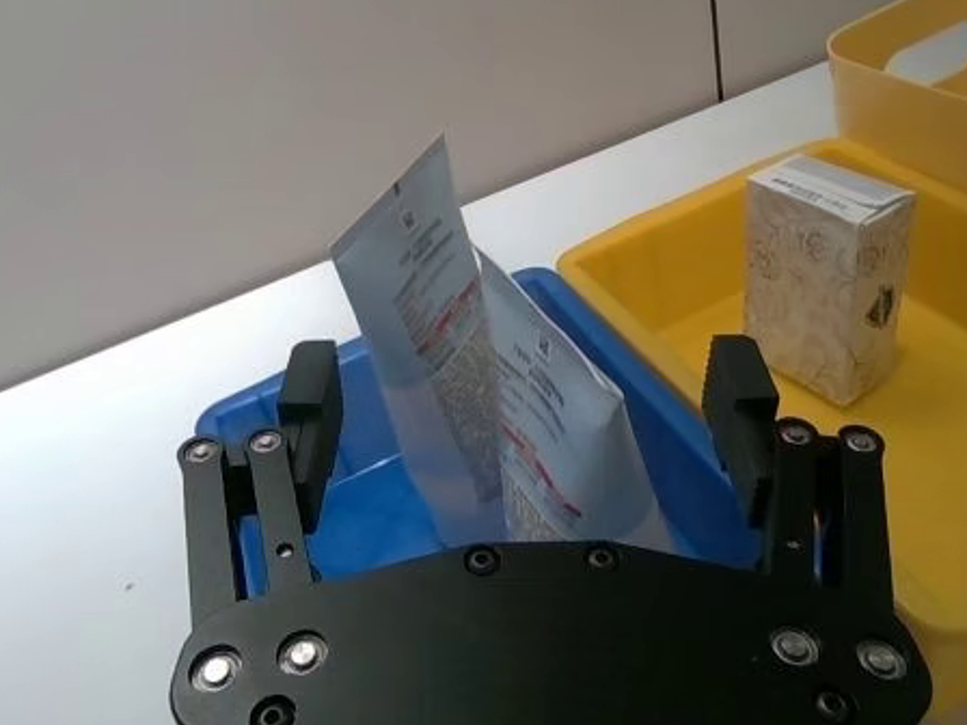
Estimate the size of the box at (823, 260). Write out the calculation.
True size ~ 10.1 cm
Edge pixels: (810, 388), (833, 167)
Size in pixels = sqrt((833 - 810)**2 + (388 - 167)**2) = 222 px
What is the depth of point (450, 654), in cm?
10.6
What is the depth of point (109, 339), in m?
0.541
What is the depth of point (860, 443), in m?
0.150
